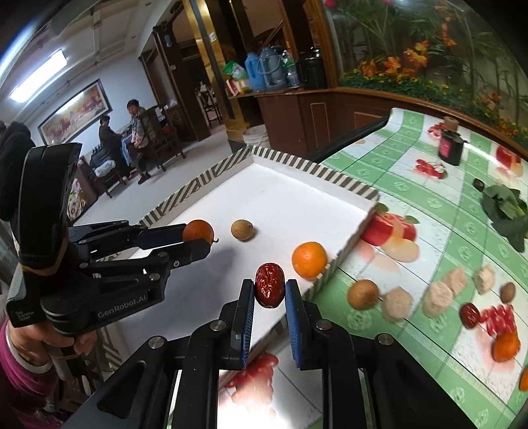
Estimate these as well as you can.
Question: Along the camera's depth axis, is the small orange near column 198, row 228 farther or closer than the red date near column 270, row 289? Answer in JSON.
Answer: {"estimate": "farther"}

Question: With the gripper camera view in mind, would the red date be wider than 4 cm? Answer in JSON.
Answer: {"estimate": false}

